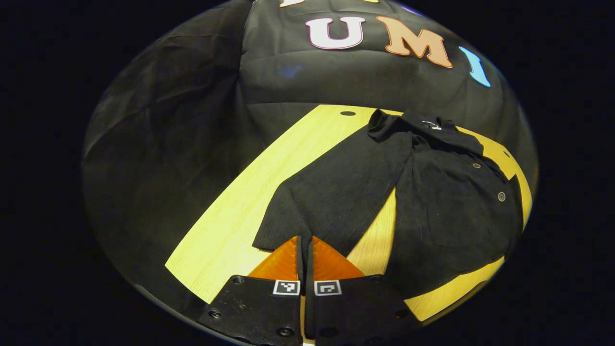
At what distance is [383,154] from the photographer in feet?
0.742

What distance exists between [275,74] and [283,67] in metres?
0.060

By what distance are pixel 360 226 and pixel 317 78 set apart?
27.50 inches

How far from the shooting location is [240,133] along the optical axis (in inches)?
30.09

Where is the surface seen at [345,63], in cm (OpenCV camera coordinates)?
(16.5, -54.6, 46.9)

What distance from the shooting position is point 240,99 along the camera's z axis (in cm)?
70.9

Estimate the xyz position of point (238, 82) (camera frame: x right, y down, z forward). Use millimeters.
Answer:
(-386, -587, 641)

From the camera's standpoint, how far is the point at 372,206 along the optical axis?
6.25 inches

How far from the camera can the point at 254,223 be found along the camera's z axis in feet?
0.510

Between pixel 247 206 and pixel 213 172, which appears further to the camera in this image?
pixel 213 172

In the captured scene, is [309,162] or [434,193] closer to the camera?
[434,193]

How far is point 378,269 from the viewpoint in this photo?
99 mm

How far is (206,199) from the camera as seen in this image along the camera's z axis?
0.558 metres

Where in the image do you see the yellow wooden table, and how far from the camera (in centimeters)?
(240, 211), 17.0 centimeters

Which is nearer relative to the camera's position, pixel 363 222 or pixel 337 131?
pixel 363 222

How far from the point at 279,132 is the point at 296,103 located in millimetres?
230

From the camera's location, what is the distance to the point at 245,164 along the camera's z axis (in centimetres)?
83.6

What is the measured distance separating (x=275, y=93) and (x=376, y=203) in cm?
76.3

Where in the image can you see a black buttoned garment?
(451, 211)
